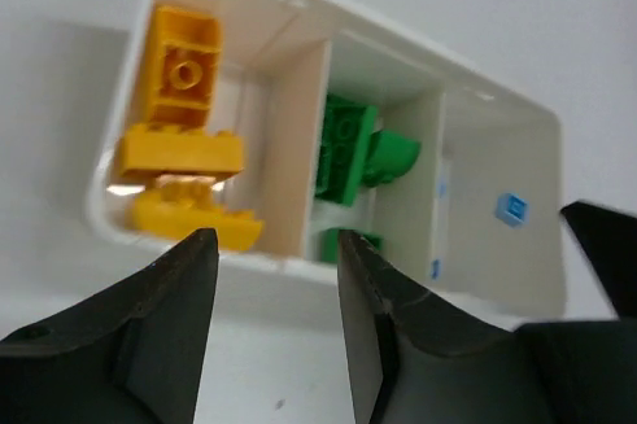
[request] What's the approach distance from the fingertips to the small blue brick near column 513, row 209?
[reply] 12.6 cm
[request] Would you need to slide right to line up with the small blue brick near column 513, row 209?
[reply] yes
